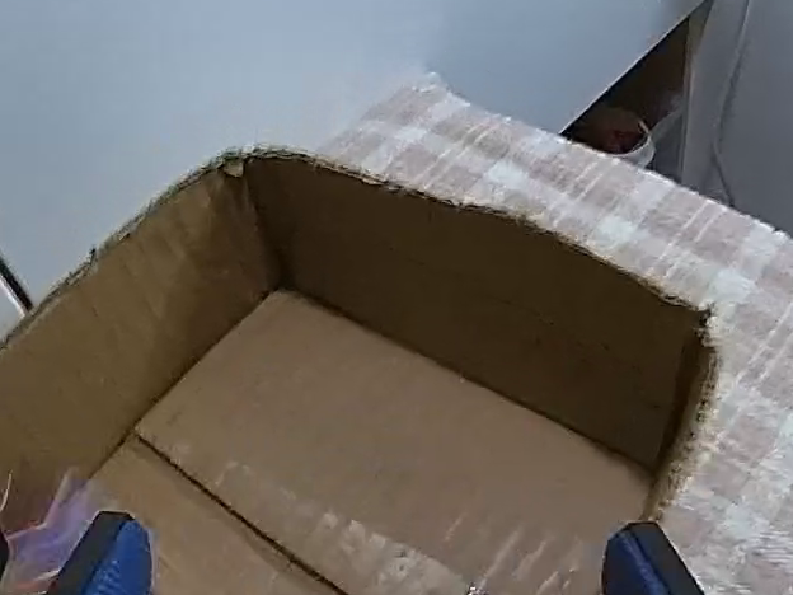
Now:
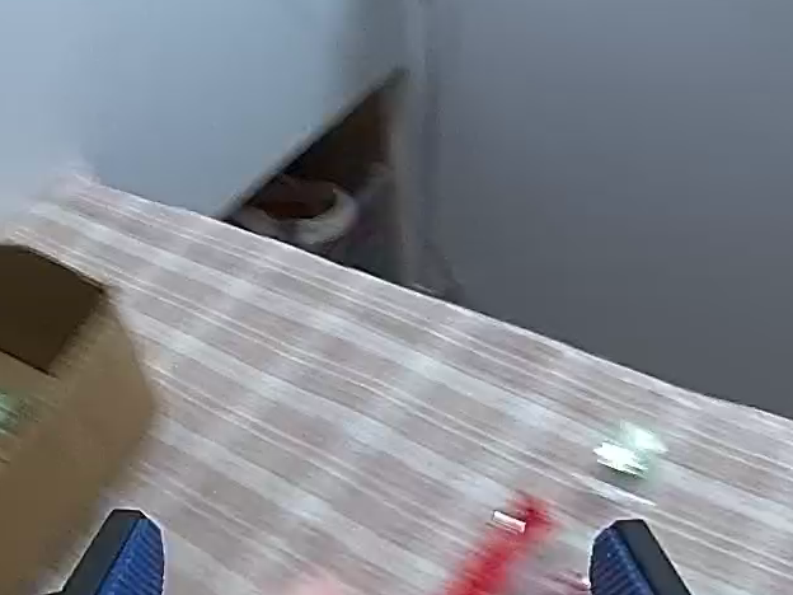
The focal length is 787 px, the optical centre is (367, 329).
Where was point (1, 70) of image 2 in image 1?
out of view
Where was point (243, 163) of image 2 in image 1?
[584, 85]
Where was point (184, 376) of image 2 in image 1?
hidden
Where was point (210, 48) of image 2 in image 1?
out of view
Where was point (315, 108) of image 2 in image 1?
[643, 30]
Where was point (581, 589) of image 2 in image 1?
out of view
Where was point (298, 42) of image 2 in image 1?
out of view
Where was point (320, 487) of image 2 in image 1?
out of view
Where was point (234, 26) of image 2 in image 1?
out of view
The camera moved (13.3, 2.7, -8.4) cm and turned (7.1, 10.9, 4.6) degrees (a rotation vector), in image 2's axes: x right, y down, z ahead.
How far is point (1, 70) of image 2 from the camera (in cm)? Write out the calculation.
Match in image 1: out of view, so can't triangulate
Depth ≈ 40.6 cm
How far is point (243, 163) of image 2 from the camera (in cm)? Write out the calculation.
Match in image 1: (584, 85)
Lens distortion: too large to triangulate
Depth ≈ 62.7 cm
